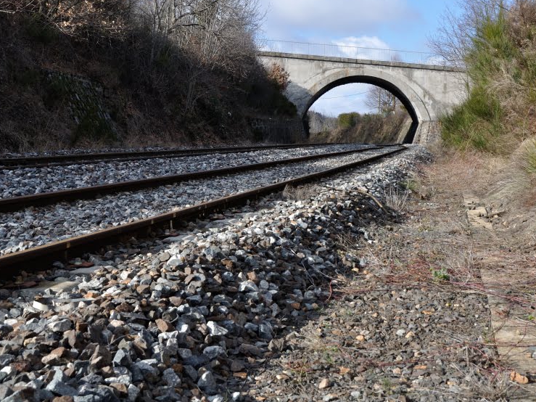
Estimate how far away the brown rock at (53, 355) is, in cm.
241.2
